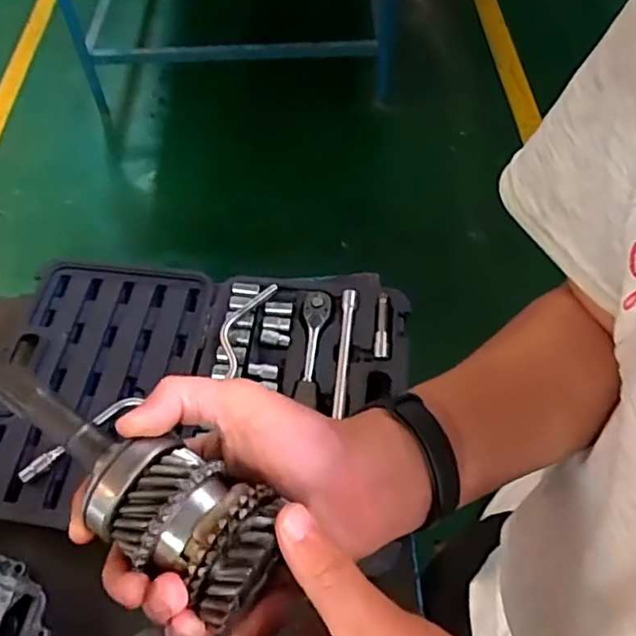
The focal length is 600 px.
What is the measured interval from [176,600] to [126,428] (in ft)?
0.23

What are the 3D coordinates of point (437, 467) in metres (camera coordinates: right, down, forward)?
(0.057, 0.072, 0.299)

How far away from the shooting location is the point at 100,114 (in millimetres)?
2091

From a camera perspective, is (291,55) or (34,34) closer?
(291,55)

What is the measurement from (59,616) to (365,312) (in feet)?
1.69

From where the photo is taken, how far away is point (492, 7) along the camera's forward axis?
2.52 metres

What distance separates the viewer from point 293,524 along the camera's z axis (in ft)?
0.76

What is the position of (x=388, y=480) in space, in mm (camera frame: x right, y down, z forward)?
(31, 73, 278)

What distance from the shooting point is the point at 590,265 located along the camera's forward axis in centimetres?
34.4

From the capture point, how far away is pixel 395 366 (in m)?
0.79

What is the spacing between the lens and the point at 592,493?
0.34 m

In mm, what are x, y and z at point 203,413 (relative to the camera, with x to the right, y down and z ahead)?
(-50, 42, 264)

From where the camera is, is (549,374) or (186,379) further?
(549,374)

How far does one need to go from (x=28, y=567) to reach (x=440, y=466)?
610mm

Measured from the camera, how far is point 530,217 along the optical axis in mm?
365

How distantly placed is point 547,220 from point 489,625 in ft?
0.97

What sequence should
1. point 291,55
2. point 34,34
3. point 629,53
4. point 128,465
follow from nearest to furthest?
point 128,465
point 629,53
point 291,55
point 34,34

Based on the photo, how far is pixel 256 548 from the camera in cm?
23.2

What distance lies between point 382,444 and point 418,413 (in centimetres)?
3.3

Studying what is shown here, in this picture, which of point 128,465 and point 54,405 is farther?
point 54,405

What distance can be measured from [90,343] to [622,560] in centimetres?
74.8

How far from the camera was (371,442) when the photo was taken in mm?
277

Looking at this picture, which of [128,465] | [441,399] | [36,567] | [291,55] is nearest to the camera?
[128,465]
